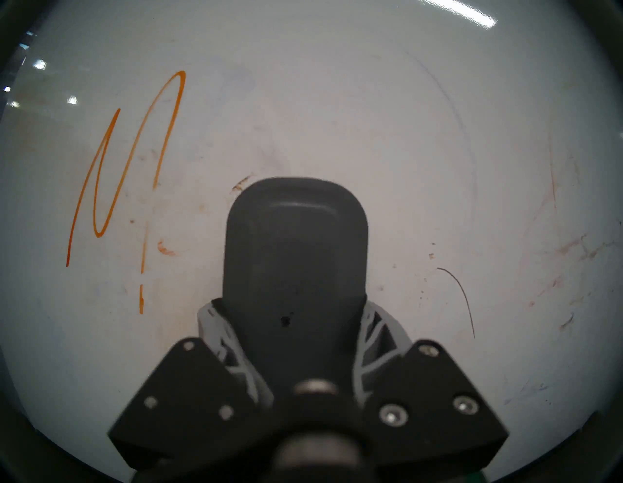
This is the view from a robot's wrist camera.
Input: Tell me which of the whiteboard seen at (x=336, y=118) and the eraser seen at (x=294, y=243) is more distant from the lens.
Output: whiteboard
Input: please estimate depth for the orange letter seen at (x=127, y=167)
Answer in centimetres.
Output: 12.7
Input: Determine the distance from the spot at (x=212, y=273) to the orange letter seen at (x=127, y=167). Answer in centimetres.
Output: 8.1
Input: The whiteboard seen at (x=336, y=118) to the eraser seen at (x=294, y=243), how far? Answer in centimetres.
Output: 8.0
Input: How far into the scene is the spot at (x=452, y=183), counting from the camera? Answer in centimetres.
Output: 13.2
